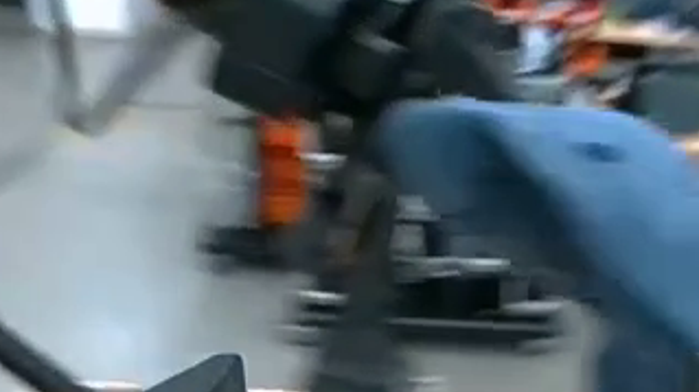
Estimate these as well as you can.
distance from point (x=42, y=84) to point (x=242, y=158) in metres? Format: JSON
=> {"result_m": 3.08}
Camera distance of point (x=158, y=156) in metres? Format: JSON
=> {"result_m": 4.02}
Please report how much more distance separates the camera from point (x=42, y=84) than from point (x=154, y=279). (in metres) Format: JSON
=> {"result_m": 2.50}
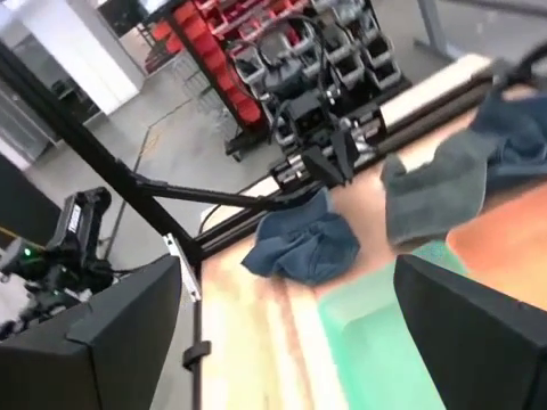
distance from point (x=59, y=256) to point (x=86, y=139) in metres? Format: JSON
=> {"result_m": 0.28}
Camera distance of point (x=370, y=285) in metres? Format: JSON
=> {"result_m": 0.51}
Please report how much more distance separates the camera from point (x=382, y=46) than from point (x=86, y=139). (in metres) Format: JSON
=> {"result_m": 1.61}
